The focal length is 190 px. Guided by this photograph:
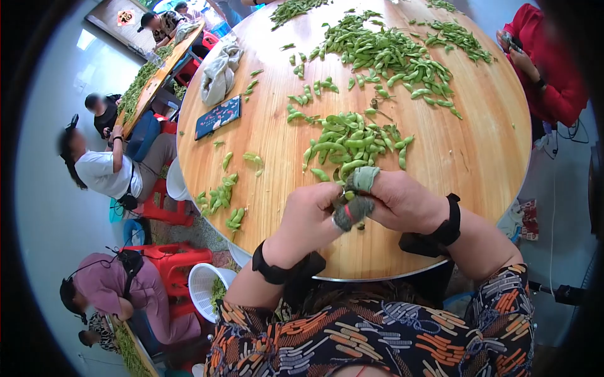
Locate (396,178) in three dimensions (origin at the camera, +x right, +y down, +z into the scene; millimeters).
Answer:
(101, -14, 208)

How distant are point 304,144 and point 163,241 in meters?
1.910

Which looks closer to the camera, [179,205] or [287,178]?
[287,178]

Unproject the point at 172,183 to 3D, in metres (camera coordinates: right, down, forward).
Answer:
(-0.898, -0.044, 1.033)

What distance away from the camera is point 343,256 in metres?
0.307

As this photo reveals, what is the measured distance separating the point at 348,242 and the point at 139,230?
2243mm

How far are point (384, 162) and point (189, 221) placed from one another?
5.265 feet

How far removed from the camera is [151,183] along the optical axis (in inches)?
40.11

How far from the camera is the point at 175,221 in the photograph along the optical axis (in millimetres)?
1351

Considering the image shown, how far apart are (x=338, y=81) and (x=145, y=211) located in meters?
1.543

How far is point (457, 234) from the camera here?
0.188 meters

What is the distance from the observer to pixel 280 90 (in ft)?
1.355

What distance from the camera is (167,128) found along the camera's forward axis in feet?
3.725

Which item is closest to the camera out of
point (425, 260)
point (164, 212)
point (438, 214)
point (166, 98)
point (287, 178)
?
point (438, 214)

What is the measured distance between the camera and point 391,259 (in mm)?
284

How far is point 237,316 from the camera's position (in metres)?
0.237

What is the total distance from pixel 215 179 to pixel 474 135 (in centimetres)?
57.8

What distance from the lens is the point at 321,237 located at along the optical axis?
219 mm

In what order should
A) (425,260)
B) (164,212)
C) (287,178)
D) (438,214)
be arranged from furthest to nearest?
(164,212)
(287,178)
(425,260)
(438,214)

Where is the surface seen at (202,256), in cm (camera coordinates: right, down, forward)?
(-78.1, 48.2, 118.9)

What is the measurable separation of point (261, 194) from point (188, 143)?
33.6cm

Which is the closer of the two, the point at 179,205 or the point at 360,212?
the point at 360,212
